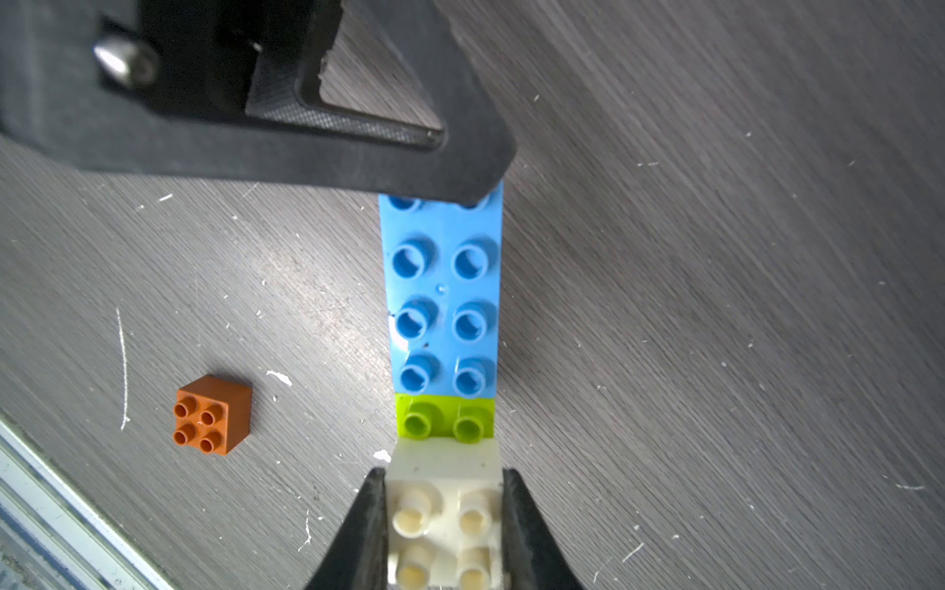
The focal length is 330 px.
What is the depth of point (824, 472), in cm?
16.8
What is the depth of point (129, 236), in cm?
19.0
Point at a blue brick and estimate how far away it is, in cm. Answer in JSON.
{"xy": [441, 240], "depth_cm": 8.4}
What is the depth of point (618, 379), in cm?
17.1
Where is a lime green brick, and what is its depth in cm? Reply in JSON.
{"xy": [448, 416], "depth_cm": 9.3}
